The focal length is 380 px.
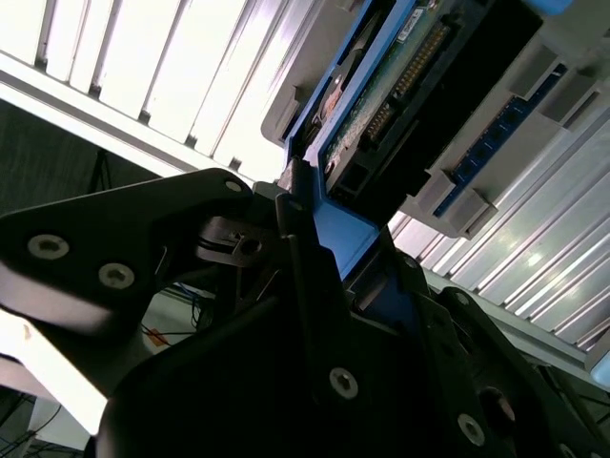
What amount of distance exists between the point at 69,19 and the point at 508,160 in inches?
13.53

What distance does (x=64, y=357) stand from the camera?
6.4 centimetres

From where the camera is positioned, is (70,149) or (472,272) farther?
(70,149)

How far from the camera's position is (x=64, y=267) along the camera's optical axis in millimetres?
67

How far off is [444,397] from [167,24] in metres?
0.285

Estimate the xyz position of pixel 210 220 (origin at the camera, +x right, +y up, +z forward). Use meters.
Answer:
(-0.026, 0.002, 0.103)

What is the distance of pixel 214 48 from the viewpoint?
269mm

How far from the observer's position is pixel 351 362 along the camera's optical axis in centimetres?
7.1

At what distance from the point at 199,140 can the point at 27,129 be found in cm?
107.2

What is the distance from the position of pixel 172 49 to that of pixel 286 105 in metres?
0.091

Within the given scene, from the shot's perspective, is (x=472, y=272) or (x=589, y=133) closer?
(x=589, y=133)

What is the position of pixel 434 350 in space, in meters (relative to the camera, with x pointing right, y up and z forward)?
(0.028, -0.027, 0.082)

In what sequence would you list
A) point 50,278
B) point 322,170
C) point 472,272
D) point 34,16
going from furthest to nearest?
point 472,272 > point 34,16 > point 322,170 > point 50,278

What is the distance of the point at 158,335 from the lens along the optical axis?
4.441 feet

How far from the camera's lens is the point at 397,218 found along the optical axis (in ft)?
1.124

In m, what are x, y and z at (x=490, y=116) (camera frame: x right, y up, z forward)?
(0.141, 0.083, 0.284)

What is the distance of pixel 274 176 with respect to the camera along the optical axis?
0.322 m

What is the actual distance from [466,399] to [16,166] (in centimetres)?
142.0

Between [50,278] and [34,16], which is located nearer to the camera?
[50,278]

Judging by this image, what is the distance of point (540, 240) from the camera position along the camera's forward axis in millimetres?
356

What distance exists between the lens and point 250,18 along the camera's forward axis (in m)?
0.259

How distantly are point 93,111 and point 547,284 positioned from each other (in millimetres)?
450

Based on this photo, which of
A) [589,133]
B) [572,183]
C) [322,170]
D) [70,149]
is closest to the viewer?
[322,170]
